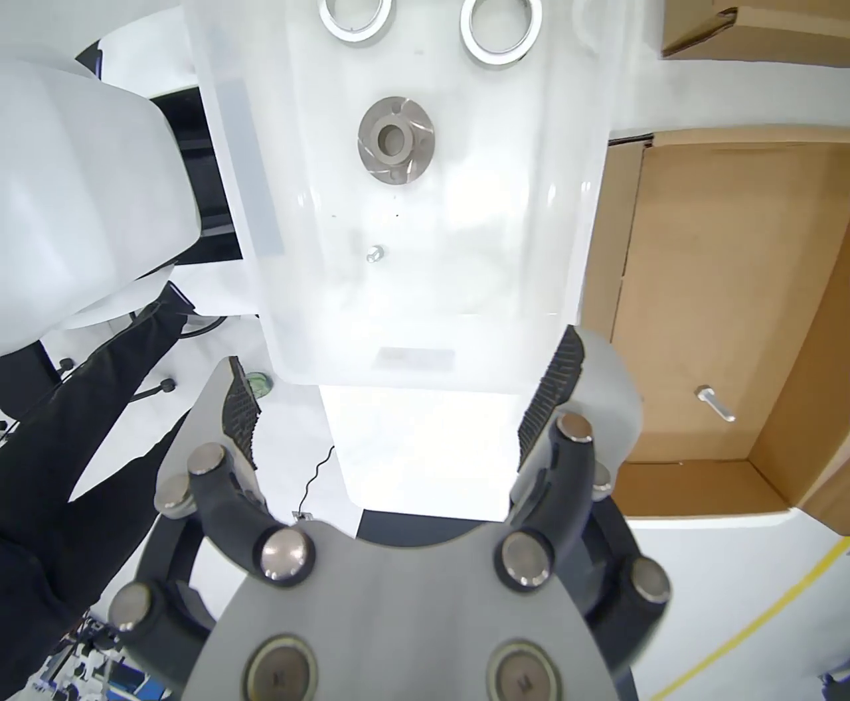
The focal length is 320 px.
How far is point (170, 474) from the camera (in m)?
0.079
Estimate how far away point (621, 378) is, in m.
0.089
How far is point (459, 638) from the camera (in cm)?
4.8
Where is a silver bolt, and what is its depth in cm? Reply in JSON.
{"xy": [716, 403], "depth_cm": 26.6}
